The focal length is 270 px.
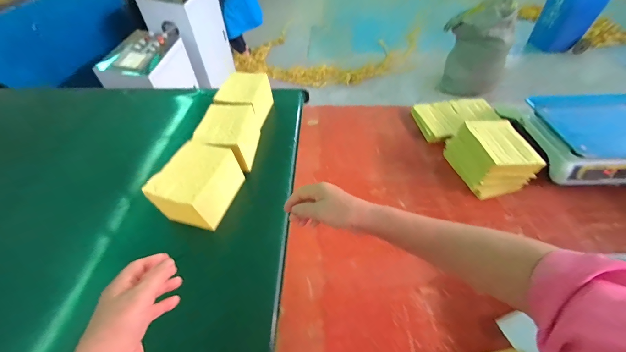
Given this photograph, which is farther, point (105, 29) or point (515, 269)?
point (105, 29)

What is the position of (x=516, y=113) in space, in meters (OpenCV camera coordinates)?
(0.574, -0.175, 0.752)

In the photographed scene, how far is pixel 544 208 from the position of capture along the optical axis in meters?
0.603

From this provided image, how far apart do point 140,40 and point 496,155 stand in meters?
1.865

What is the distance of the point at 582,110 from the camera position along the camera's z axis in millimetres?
723

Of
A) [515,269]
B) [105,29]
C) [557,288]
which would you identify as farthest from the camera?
[105,29]

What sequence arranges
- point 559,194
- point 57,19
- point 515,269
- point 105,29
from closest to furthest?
1. point 515,269
2. point 559,194
3. point 57,19
4. point 105,29

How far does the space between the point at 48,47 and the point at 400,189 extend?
201.3 centimetres

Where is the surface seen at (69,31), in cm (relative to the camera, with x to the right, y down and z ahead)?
(-143.5, -85.2, 157.2)

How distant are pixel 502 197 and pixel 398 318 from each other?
0.385 meters

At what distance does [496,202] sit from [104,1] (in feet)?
8.113

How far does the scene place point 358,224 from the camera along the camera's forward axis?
1.228 feet

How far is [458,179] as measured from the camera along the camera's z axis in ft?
2.238

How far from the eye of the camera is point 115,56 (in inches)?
54.79

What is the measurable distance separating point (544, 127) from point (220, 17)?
2.370 meters

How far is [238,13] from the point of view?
95.69 inches

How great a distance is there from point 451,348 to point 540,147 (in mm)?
542

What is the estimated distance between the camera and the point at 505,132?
0.669m

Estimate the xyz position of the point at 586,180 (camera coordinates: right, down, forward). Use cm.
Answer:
(63.3, 1.0, 61.8)

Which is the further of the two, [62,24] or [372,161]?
[62,24]

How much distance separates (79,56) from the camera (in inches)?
64.10

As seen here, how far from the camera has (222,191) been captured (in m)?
0.612

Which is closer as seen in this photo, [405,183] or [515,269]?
[515,269]
